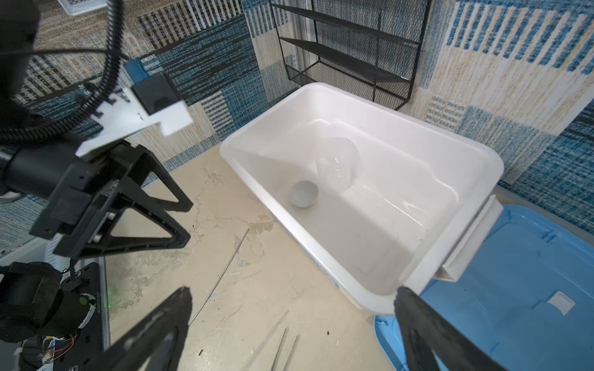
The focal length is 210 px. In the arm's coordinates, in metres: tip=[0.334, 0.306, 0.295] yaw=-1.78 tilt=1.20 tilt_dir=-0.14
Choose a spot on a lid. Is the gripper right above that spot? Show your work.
Lid: at (518, 304)
Going straight down, the gripper lands at: (322, 355)
Error right in the image ≈ 0.277 m
Error up in the image ≈ 0.048 m
Image right, in the arm's axes = (cos(yaw), sin(yaw)) = (cos(-1.78), sin(-1.78)) = (-0.208, -0.978)
Image up, in the arm's axes = (-sin(yaw), cos(yaw)) = (0.978, -0.208)
Move = error right × image right + error up × image up = 0.277 × (-0.208, -0.978) + 0.048 × (0.978, -0.208) = (-0.011, -0.281) m
New position = tip + move = (0.334, 0.306) + (-0.011, -0.281) = (0.323, 0.025) m
Distance to move = √((-0.011)² + (-0.281)²) = 0.281 m
Lined up (within 0.02 m)? 0.281 ≥ 0.02, so no
